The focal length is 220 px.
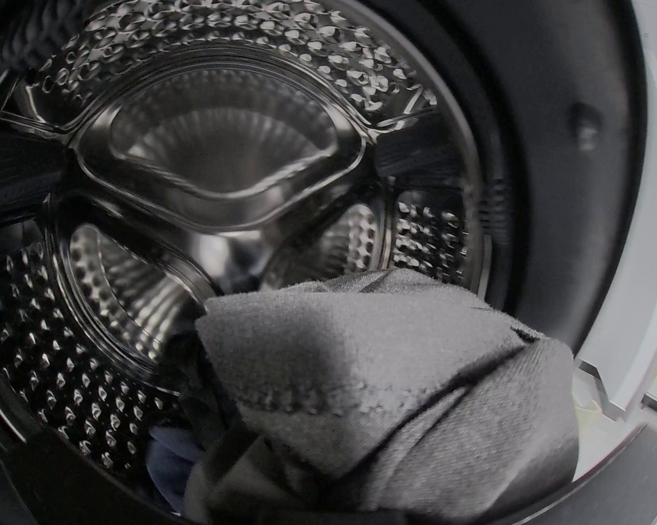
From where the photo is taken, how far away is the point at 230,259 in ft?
0.798

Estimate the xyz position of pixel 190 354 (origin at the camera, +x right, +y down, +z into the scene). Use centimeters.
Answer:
(-13.5, 8.9, 18.3)

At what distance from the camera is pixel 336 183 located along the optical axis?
294 mm

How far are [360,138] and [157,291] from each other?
343 millimetres

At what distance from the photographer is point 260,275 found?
25.8 cm

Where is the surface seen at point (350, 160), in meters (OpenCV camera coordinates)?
(0.031, -0.151, 0.299)

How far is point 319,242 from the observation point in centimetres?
30.8

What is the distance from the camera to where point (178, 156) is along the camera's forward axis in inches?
8.02

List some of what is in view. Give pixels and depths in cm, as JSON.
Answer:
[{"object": "steel drum", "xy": [211, 133], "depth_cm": 21.3}]

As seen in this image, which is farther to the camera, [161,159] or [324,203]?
[324,203]

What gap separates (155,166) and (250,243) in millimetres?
144

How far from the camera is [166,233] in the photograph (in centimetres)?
21.2

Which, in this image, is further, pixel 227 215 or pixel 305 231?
pixel 305 231

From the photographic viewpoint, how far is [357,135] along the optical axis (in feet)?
0.945

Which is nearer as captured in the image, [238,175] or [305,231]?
[238,175]

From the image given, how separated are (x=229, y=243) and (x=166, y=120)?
170 mm

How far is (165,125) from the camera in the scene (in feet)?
0.627

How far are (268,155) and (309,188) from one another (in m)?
0.068
